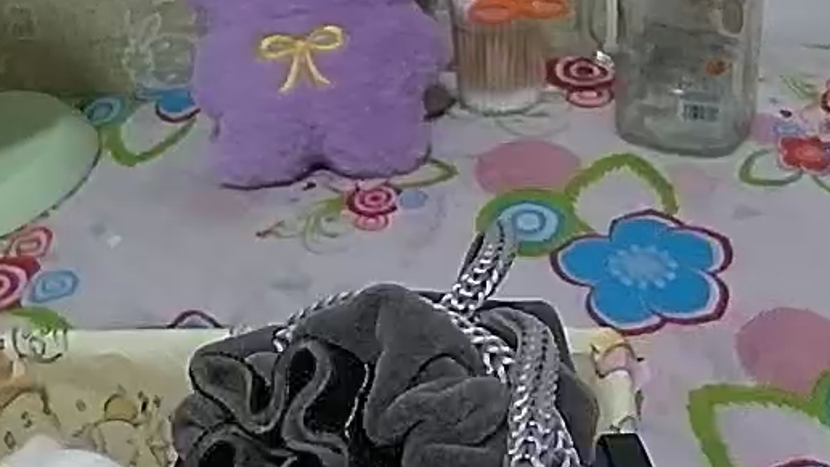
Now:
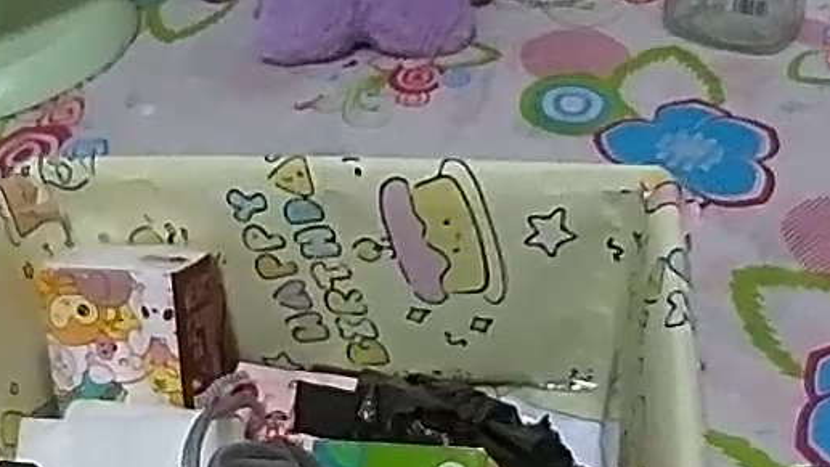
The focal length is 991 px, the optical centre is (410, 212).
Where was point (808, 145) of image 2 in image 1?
[760, 253]
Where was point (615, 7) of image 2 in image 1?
[567, 113]
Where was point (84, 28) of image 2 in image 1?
[47, 154]
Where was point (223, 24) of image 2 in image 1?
[182, 146]
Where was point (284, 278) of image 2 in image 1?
hidden
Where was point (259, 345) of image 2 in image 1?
out of view
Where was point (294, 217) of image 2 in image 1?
hidden
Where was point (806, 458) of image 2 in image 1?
out of view
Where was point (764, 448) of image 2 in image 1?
out of view
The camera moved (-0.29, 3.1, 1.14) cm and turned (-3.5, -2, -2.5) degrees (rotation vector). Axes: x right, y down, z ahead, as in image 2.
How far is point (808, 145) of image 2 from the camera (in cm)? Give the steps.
In image 1: (760, 253)
Lens distortion: too large to triangulate
Estimated depth ≈ 43.5 cm
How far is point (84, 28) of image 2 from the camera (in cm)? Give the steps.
In image 1: (47, 154)
Lens distortion: too large to triangulate
Estimated depth ≈ 55.6 cm
